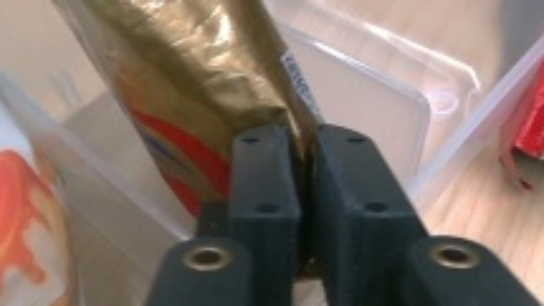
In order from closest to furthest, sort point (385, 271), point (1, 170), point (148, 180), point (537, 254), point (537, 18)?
point (385, 271) < point (1, 170) < point (537, 254) < point (148, 180) < point (537, 18)

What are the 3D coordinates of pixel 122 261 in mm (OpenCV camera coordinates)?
(-48, 35, 173)

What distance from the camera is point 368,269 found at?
3.18 inches

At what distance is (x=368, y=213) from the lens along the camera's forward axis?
80mm

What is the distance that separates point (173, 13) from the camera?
105 millimetres

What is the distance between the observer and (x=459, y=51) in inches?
8.54

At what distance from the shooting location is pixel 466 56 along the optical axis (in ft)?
0.706

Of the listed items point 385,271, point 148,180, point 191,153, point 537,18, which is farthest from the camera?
point 537,18

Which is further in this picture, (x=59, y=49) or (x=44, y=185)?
(x=59, y=49)

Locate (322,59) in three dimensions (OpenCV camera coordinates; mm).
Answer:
(20, -36, 219)

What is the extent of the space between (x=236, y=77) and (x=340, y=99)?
103mm

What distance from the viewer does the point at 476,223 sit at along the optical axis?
6.69 inches

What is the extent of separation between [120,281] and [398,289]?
0.113 meters

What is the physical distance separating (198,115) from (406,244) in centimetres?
5.2

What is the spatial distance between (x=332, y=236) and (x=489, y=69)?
0.485 ft

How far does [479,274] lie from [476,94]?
0.475ft

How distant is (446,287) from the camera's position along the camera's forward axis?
2.66 inches

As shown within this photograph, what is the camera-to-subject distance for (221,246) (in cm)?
7.8

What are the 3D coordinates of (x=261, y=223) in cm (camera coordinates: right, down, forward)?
(-0.2, 1.1, 8.1)

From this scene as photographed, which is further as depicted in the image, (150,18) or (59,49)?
(59,49)

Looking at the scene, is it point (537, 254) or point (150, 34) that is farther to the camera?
point (537, 254)

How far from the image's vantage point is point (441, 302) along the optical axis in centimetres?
6.5

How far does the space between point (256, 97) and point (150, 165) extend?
0.301ft
